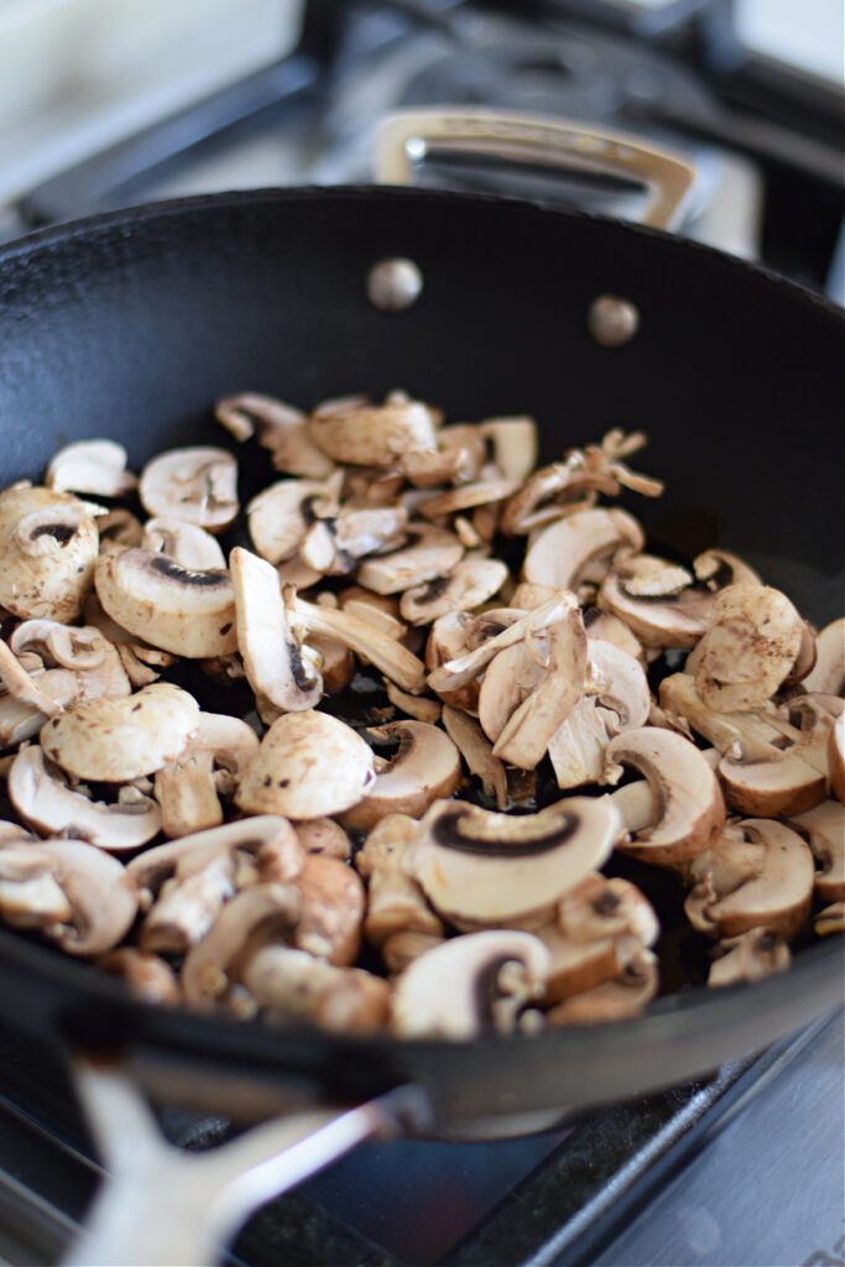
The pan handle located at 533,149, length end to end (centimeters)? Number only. 9.7
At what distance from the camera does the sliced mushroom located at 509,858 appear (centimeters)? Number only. 38.6
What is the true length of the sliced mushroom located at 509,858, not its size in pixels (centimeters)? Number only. 4.5
